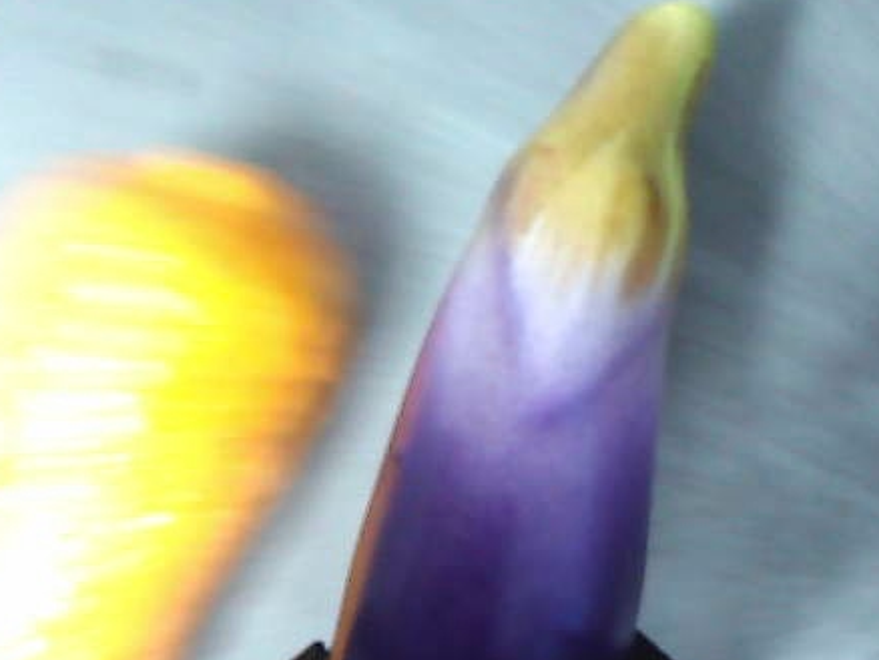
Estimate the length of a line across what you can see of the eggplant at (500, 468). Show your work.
Actual size ≈ 2.9 cm
Opposite edges: (386, 457), (650, 483)
Size in the image = √((650 - 386)² + (483 - 457)²) = 265 px
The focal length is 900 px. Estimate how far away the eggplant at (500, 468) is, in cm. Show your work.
Depth = focal length × actual size / size in the image = 900 × 2.9 / 265 = 9.8 cm
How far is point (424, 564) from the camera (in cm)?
9.3
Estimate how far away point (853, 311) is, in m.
0.131
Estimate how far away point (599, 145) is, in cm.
10.1
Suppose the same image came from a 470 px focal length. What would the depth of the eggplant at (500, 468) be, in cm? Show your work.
Depth = focal length × actual size / size in the image = 470 × 2.9 / 265 = 5.1 cm
